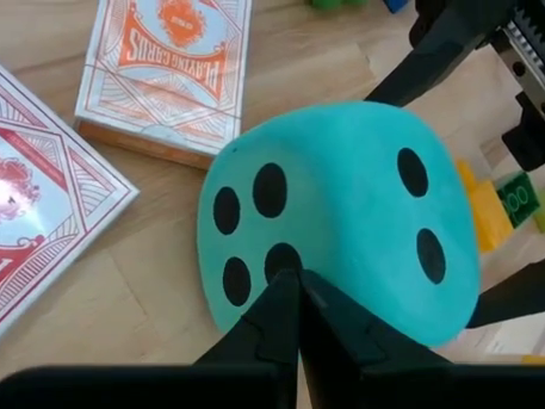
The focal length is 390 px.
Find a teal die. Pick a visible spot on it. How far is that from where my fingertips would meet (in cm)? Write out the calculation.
Where the fingertips would meet: at (301, 286), depth ≈ 11.0 cm
Teal die: at (333, 198), depth ≈ 10.3 cm
Ahead = object depth − fingertip depth = 10.3 − 11.0 = -0.7 cm
Right of the fingertips ≈ 0.8 cm
Down from the fingertips ≈ -2.4 cm
Distance = √(ahead² + right² + down²) = √((-0.7)² + 0.8² + (-2.4)²) = 2.6 cm
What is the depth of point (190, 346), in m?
0.16
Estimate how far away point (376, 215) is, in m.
0.10
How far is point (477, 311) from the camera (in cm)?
13.8
